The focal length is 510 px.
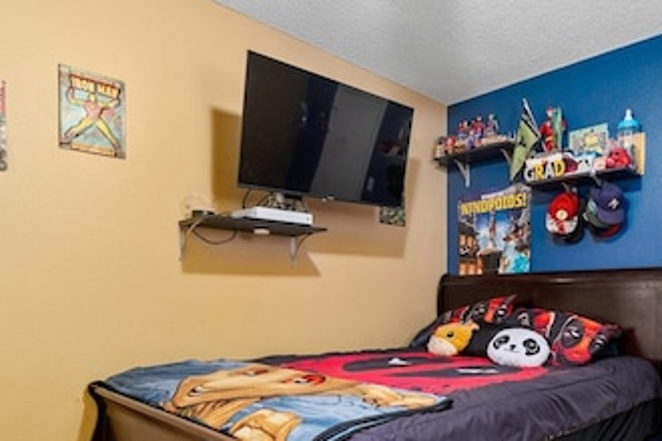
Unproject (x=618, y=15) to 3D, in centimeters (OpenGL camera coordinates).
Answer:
(153, 109, -261)

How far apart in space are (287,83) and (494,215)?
166 cm

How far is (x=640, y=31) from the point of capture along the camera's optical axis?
2.73 m

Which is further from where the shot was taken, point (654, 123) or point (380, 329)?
point (380, 329)

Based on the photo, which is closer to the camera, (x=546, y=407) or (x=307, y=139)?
(x=546, y=407)

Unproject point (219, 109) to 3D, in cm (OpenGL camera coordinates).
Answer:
(-52, 54, -296)

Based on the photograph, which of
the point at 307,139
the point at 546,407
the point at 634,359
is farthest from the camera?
the point at 307,139

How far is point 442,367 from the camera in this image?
2334mm

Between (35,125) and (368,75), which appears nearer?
(35,125)

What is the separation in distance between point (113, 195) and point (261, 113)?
76 centimetres

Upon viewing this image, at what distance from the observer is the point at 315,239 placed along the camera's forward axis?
318 cm

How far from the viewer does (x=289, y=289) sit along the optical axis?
3047mm

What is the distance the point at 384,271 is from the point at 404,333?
483 mm

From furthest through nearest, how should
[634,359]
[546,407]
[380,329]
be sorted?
[380,329] > [634,359] > [546,407]

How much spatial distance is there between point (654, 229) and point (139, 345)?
9.01ft

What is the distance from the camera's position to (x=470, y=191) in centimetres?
374

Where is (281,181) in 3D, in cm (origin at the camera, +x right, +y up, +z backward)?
(-21, 18, -280)

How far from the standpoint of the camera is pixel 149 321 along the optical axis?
2.59m

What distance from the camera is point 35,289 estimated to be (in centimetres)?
237

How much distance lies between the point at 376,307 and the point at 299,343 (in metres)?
0.61

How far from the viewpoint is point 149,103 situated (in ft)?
9.07

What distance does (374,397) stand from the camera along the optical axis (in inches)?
56.3

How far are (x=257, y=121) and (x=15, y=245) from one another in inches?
43.9
